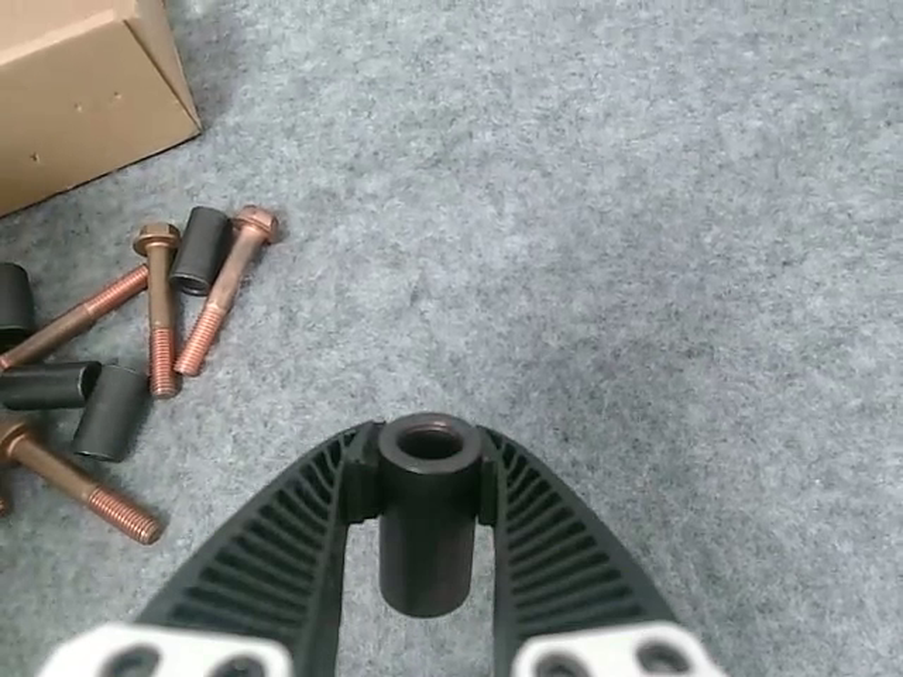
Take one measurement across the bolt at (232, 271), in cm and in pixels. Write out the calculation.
Real span ≈ 7.4 cm
Edge pixels: (182, 372), (264, 210)
Span in pixels = √((264 - 182)² + (372 - 210)²) = 182 px
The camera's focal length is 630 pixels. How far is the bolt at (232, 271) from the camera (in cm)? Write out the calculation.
Depth = focal length · real span / span in pixels = 630 · 7.4 / 182 = 25.6 cm
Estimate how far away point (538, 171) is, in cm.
28.1
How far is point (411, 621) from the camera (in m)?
0.21
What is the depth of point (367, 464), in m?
0.12
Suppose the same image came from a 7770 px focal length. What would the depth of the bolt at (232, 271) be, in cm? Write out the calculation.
Depth = focal length · real span / span in pixels = 7770 · 7.4 / 182 = 315.9 cm
